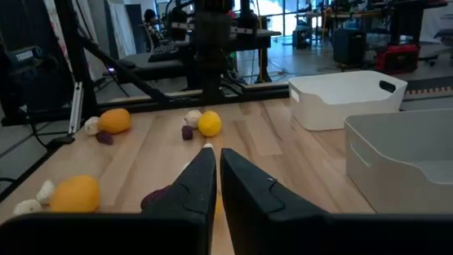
L/R of the grey bin located at x=399, y=143 w.r.t. gripper - right
distance from fingertips to the yellow round fruit located at x=210, y=123 - 0.439 meters
distance camera to the grey bin located at x=399, y=143 - 0.386 meters
